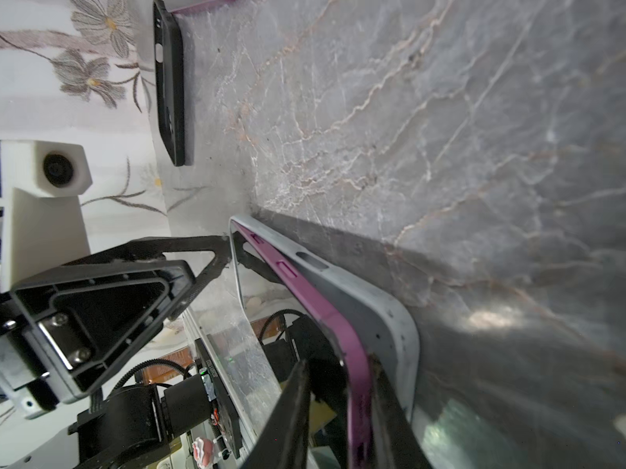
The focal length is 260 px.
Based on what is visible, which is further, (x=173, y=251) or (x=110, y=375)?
(x=173, y=251)

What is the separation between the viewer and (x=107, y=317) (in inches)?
6.72

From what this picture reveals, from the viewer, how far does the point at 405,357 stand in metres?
0.08

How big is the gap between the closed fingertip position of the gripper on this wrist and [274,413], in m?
0.03

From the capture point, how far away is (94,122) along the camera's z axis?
55.2cm

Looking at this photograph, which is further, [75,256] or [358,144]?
[75,256]

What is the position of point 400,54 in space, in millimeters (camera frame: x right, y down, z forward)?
(25, -47, 70)

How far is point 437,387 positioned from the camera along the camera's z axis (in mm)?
82

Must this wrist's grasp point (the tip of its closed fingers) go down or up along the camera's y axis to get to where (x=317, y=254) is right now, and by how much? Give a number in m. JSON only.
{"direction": "up", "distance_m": 0.038}

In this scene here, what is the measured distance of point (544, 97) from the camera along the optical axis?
0.152 ft

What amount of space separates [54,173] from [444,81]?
0.735 ft

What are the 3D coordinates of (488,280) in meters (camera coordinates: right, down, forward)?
(0.044, 0.011, 0.062)

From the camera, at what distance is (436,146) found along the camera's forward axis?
0.07m

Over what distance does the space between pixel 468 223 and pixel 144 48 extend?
55.5cm

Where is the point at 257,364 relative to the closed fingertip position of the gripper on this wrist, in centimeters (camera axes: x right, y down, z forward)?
(-5.7, 6.3, 15.4)

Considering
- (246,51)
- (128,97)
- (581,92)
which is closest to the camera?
(581,92)

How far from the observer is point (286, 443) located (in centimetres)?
6.3

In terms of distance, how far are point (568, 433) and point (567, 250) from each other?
3.9 centimetres

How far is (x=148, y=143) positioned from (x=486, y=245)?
2.282ft

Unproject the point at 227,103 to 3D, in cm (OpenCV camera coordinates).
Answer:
(-5.7, -8.4, 18.5)

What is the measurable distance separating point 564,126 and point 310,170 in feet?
0.28

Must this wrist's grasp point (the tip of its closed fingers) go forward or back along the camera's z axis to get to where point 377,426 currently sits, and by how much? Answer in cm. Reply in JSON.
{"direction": "back", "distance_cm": 2.7}

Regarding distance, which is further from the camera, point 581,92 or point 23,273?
point 23,273

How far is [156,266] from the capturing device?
0.16m

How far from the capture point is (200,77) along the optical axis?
22.4 cm

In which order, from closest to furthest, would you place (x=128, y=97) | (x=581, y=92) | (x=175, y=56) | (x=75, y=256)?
(x=581, y=92), (x=75, y=256), (x=175, y=56), (x=128, y=97)

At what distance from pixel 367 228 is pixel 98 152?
662mm
